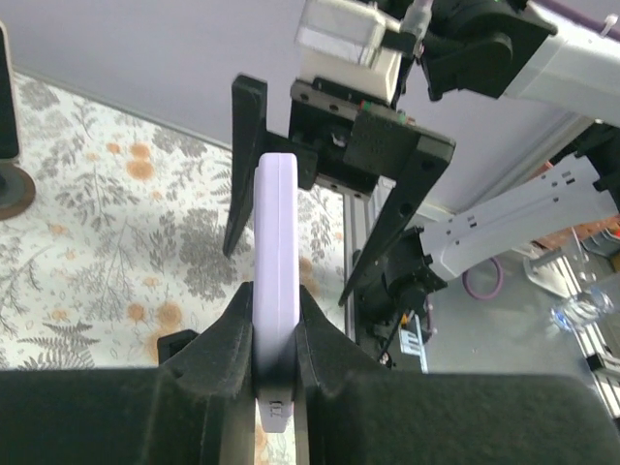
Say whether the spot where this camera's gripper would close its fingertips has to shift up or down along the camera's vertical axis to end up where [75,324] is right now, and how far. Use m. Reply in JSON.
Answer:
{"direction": "down", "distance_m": 0.080}

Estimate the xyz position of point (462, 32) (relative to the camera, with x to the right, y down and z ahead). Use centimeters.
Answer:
(10.3, -13.6, 28.9)

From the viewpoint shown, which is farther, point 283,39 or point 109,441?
point 283,39

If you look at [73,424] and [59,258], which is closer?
[73,424]

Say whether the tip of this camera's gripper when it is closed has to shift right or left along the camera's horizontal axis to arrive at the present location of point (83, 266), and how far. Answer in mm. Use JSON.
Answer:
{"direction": "left", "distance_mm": 260}

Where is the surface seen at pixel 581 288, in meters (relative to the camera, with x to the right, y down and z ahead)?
(0.585, 0.121, 0.930)

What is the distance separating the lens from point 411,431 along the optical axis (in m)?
0.031

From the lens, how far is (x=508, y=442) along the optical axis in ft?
0.102

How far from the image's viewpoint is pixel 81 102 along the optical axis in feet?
2.091

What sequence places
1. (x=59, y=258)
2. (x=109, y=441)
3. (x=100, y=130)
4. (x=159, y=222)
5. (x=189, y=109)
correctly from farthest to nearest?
(x=189, y=109) → (x=100, y=130) → (x=159, y=222) → (x=59, y=258) → (x=109, y=441)

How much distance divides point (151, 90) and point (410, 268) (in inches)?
21.07

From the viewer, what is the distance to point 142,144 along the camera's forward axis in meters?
0.641

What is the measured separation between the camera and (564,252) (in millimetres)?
843

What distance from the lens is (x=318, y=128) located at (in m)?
0.291

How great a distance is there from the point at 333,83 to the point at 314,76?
0.51 inches

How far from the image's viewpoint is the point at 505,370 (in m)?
0.692

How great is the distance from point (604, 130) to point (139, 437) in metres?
0.525

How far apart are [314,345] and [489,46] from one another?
27.5cm

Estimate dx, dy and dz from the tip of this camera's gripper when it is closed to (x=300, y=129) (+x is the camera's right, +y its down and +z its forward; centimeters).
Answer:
(0.5, -9.3, 14.5)

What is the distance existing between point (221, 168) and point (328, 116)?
1.435 feet

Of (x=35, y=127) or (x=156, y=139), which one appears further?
(x=156, y=139)

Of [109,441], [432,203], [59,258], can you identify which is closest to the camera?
[109,441]

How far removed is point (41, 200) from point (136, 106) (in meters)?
0.253

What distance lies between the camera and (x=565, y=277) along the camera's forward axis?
93.2 centimetres

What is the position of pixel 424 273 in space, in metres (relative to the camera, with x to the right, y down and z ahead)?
(0.141, 0.051, 0.524)

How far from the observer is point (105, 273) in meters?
0.488

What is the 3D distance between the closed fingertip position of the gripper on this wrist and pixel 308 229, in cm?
54.4
